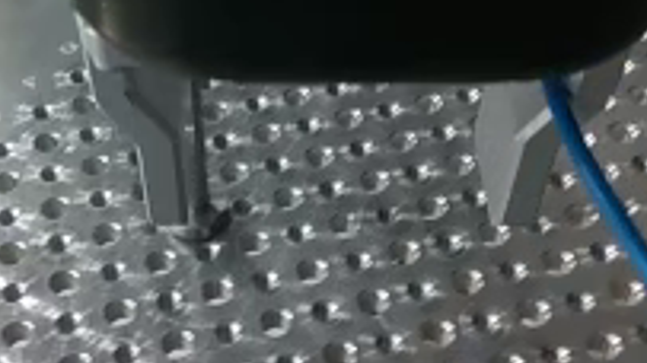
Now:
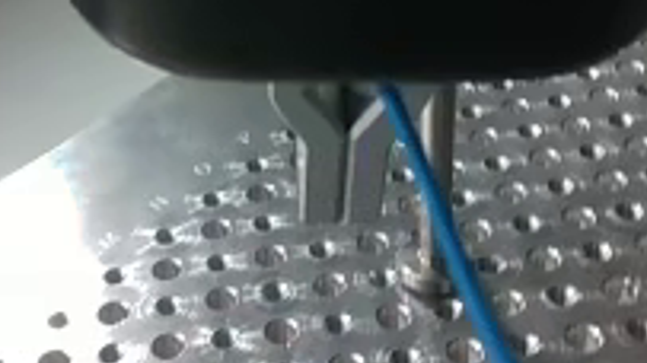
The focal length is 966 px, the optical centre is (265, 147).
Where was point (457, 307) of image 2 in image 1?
[214, 249]
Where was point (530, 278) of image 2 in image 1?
[275, 218]
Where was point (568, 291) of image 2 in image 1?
[305, 229]
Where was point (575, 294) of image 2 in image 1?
[310, 231]
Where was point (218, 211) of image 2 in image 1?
[6, 163]
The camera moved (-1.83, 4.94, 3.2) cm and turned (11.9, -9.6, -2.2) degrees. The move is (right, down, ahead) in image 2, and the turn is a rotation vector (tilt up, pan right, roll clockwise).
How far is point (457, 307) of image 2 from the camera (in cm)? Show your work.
Match in image 1: (214, 249)
Lens distortion: small
Corrected for the turn = (214, 249) rotated by (-11.9, 9.6, 2.2) degrees = (370, 462)
Shift in y = 462 − 307 = 155 px
Pixels from centre = 462 − 147 = 315 px
Depth = (focal length × move down − pixels from centre × move ahead) ÷ shift = (966 × 4.94 − 315 × 3.2) ÷ 155 = (4772.04 − 1008) ÷ 155 = 3764.04 ÷ 155 = 24.3 cm
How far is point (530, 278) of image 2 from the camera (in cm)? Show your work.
Match in image 1: (275, 218)
Lens distortion: small
Corrected for the turn = (275, 218) rotated by (-11.9, 9.6, 2.2) degrees = (436, 433)
Shift in y = 433 − 278 = 155 px
Pixels from centre = 433 − 147 = 286 px
Depth = (focal length × move down − pixels from centre × move ahead) ÷ shift = (966 × 4.94 − 286 × 3.2) ÷ 155 = (4772.04 − 915.2) ÷ 155 = 3856.84 ÷ 155 = 24.9 cm
